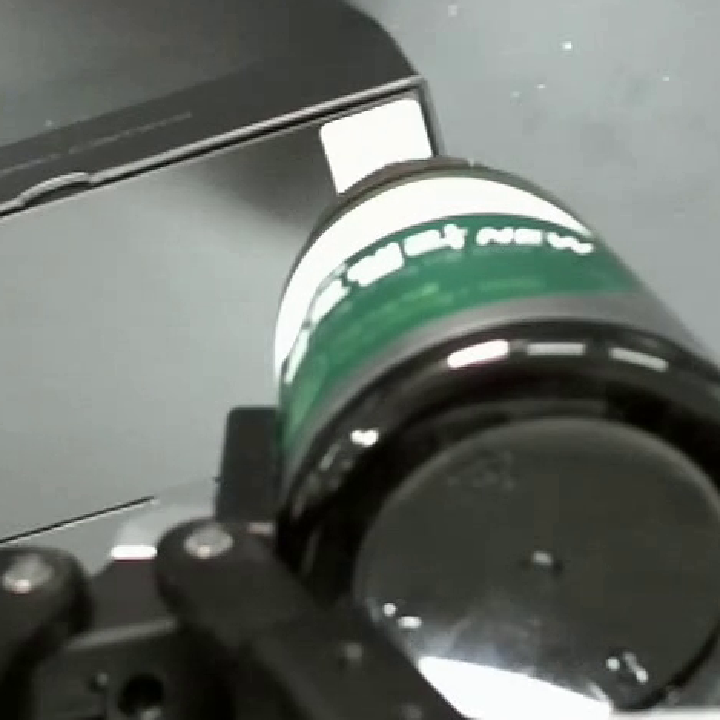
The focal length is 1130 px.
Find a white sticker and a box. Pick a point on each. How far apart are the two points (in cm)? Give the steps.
White sticker: at (381, 137), depth ≈ 29.7 cm
Box: at (5, 313), depth ≈ 31.3 cm
Difference in the image plane ≈ 11.3 cm
Depth difference = 31.3 − 29.7 = 1.6 cm
Total distance = √(difference in the image plane² + depth difference²) = √(11.3² + 1.6²) = 11.4 cm
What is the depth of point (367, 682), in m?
0.092
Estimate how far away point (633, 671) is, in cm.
14.4
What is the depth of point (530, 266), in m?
0.154
